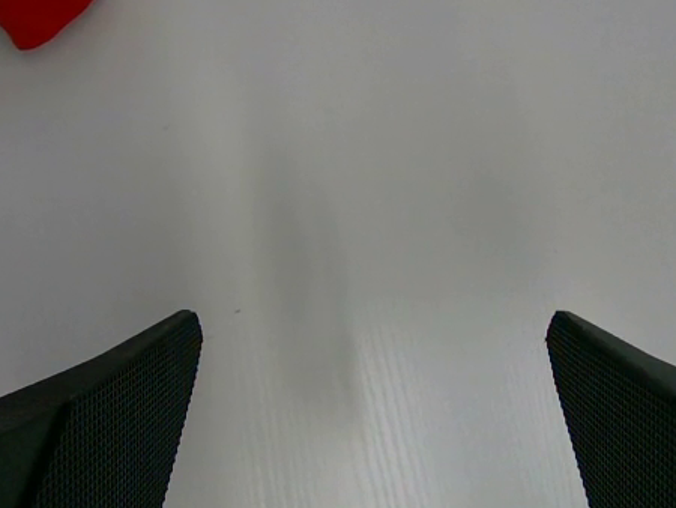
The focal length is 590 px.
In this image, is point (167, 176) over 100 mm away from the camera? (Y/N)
Y
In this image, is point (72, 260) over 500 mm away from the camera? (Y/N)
N
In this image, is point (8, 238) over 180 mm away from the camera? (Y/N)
Y
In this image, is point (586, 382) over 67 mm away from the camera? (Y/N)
Y
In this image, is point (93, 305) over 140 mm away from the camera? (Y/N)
Y
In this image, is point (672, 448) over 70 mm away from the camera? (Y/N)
Y
